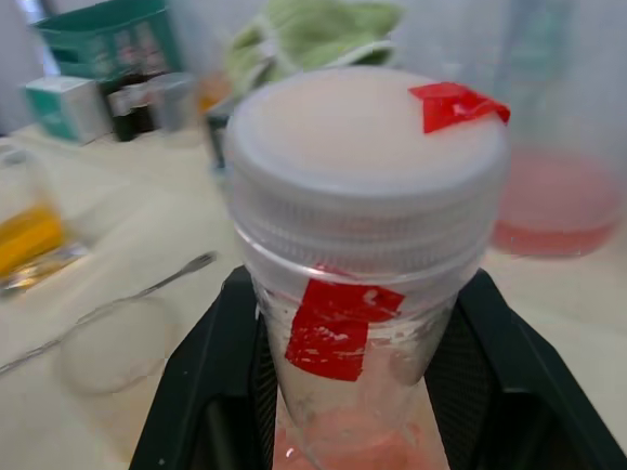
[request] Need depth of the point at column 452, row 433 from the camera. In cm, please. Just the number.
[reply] 7.0
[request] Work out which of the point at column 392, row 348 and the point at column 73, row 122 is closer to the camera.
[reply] point at column 392, row 348
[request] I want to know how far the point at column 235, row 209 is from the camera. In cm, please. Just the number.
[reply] 5.9
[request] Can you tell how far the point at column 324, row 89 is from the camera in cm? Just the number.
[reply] 6.7
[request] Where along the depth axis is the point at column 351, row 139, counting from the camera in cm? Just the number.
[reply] 5.8
